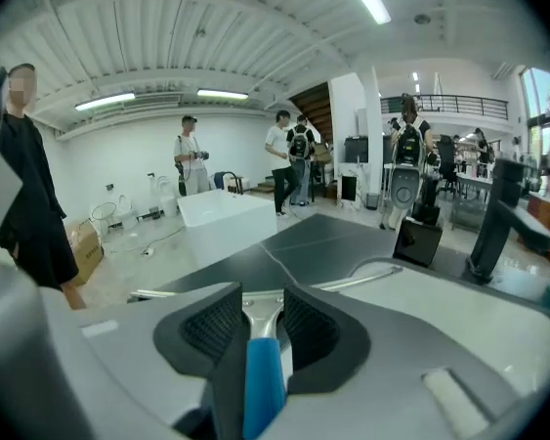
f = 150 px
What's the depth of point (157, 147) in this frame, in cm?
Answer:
The depth is 304.0 centimeters.
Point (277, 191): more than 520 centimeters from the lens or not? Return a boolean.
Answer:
False
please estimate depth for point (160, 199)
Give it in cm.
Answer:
Roughly 314.4 centimeters.
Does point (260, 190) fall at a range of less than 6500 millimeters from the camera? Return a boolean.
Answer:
True
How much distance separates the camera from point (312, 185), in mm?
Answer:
That's 3081 millimeters.
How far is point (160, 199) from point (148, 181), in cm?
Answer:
Around 76.0 centimeters, point to point.
